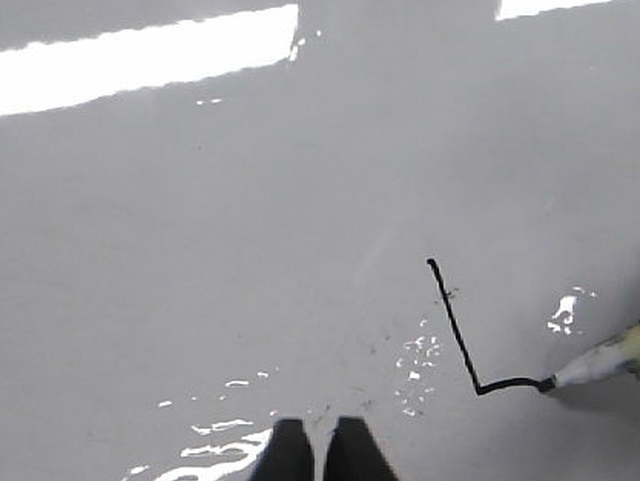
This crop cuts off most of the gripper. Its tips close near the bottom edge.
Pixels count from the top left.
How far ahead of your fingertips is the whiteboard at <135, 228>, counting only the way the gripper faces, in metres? 0.160
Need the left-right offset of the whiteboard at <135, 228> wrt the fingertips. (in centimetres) left: 6.3
